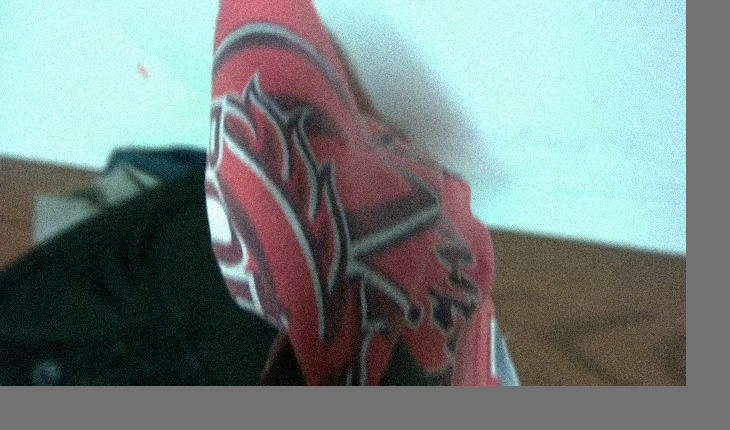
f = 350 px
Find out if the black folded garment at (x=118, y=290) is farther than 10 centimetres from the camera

yes

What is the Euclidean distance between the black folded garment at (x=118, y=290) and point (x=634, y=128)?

Roughly 35.8 centimetres.

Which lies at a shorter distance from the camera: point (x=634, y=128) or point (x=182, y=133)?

Point (x=634, y=128) is closer to the camera.

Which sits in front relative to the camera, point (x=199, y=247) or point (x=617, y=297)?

Pretty sure it's point (x=199, y=247).

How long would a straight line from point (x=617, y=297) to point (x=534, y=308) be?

Estimated: 8.8 centimetres.

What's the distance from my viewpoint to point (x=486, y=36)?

It's about 20.0 centimetres away.

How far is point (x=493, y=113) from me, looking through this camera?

I'd say 24.8 centimetres.

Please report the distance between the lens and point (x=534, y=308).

The camera is 34.3 centimetres from point (x=534, y=308).

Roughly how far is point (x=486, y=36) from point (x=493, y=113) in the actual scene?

Roughly 6.3 centimetres.

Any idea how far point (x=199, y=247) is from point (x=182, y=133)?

The distance is about 15.1 centimetres.

